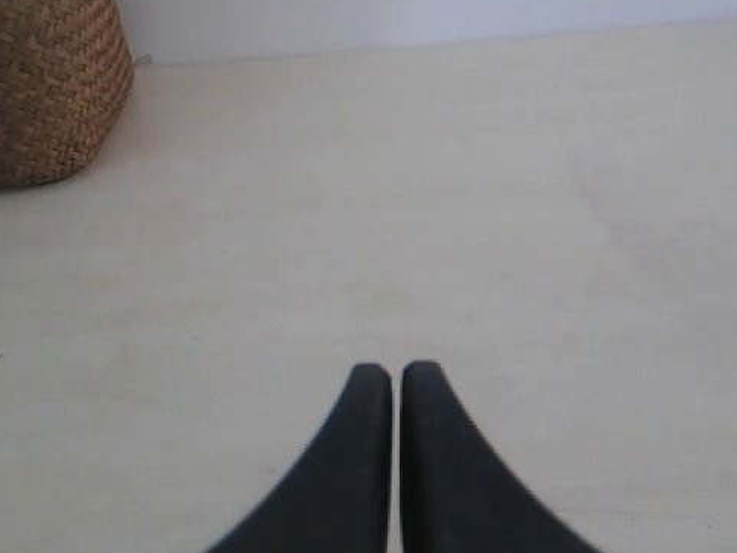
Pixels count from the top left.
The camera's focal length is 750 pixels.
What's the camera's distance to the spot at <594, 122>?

~52.2 centimetres.

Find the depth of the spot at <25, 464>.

~34.6 centimetres.

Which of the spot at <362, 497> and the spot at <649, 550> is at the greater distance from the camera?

The spot at <649, 550>.

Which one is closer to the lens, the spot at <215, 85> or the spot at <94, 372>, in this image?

The spot at <94, 372>.

